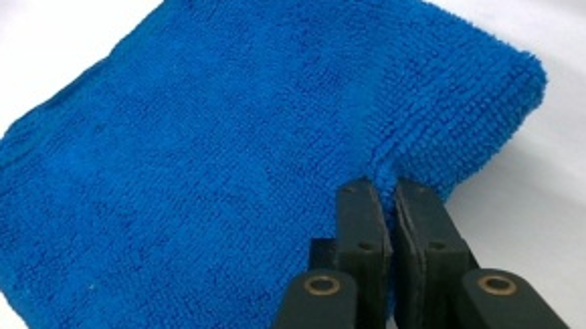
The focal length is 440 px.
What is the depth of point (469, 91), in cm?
9.9
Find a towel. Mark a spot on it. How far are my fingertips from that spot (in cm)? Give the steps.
Where the fingertips would meet: pixel (377, 210), depth ≈ 11.2 cm
Towel: pixel (294, 83), depth ≈ 13.6 cm
Ahead = object depth − fingertip depth = 13.6 − 11.2 = 2.4 cm
Right of the fingertips ≈ -2.4 cm
Down from the fingertips ≈ -3.8 cm
Distance = √(ahead² + right² + down²) = √(2.4² + (-2.4)² + (-3.8)²) = 5.1 cm
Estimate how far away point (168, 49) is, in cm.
16.8
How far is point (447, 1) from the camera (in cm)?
16.1
